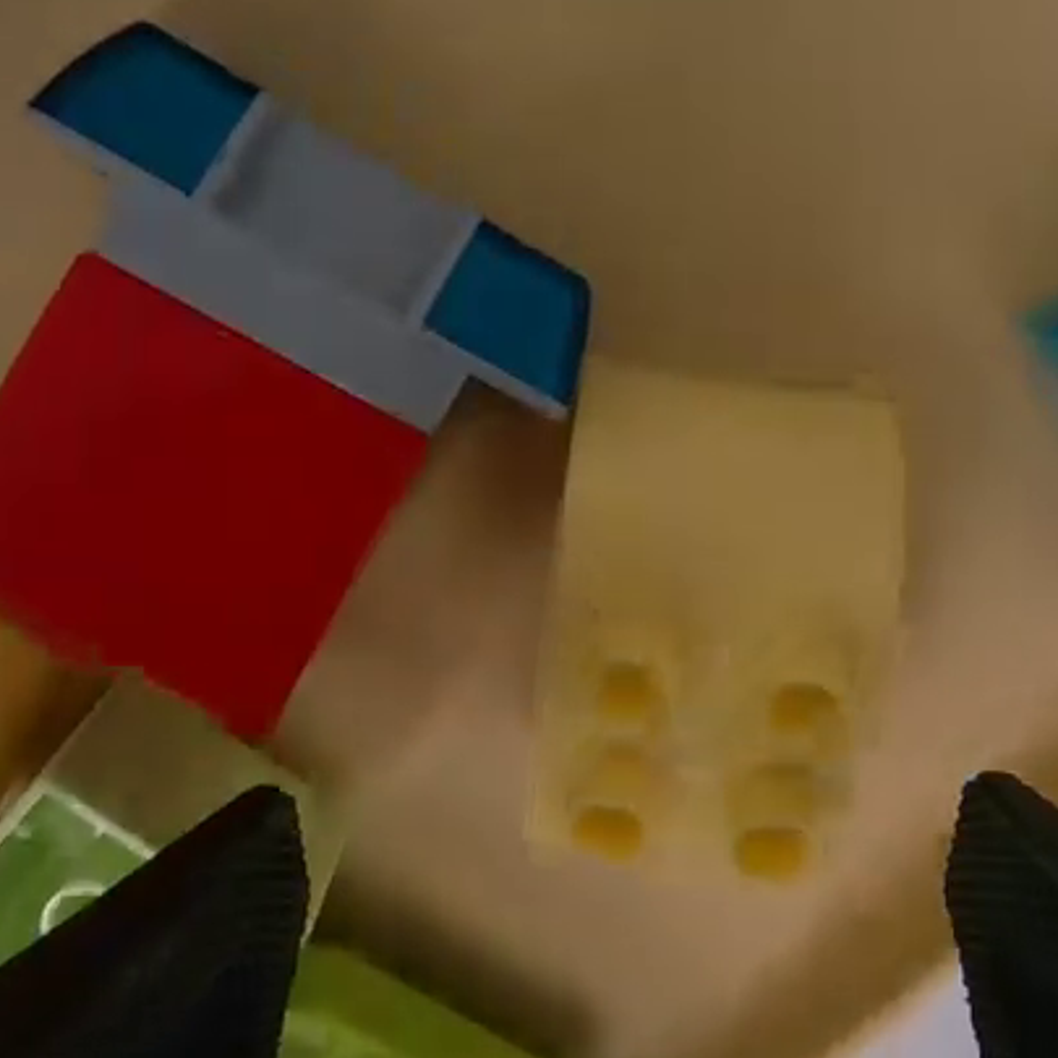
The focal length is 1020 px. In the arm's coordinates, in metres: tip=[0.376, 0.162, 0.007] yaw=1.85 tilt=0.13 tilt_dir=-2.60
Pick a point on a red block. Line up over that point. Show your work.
Red block: at (165, 497)
Going straight down, the gripper lands at: (631, 823)
Offset right in the picture ≈ -0.039 m
Offset up in the picture ≈ 0.033 m
Picture right, in the arm's axes = (cos(yaw), sin(yaw)) = (cos(1.85), sin(1.85)) = (-0.276, 0.961)
Picture up, in the arm's axes = (-sin(yaw), cos(yaw)) = (-0.961, -0.276)
Move = offset right * picture right + offset up * picture up = -0.039 * (-0.276, 0.961) + 0.033 * (-0.961, -0.276) = (-0.021, -0.047) m
Goal = tip + move = (0.376, 0.162) + (-0.021, -0.047) = (0.355, 0.115) m
Distance to move = sqrt((-0.021)^2 + (-0.047)^2) = 0.051 m
Lined up already (within 0.02 m)? 0.051 >= 0.02, so no
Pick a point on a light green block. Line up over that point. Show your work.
Light green block: at (356, 1030)
Going straight down, the gripper lands at: (631, 823)
Offset right in the picture ≈ -0.034 m
Offset up in the picture ≈ -0.040 m
Picture right, in the arm's axes = (cos(yaw), sin(yaw)) = (cos(1.85), sin(1.85)) = (-0.276, 0.961)
Picture up, in the arm's axes = (-sin(yaw), cos(yaw)) = (-0.961, -0.276)
Move = offset right * picture right + offset up * picture up = -0.034 * (-0.276, 0.961) + (-0.040) * (-0.961, -0.276) = (0.048, -0.022) m
Goal = tip + move = (0.376, 0.162) + (0.048, -0.022) = (0.424, 0.140) m
Distance to move = sqrt(0.048^2 + (-0.022)^2) = 0.053 m
Lined up already (within 0.02 m)? 0.053 >= 0.02, so no
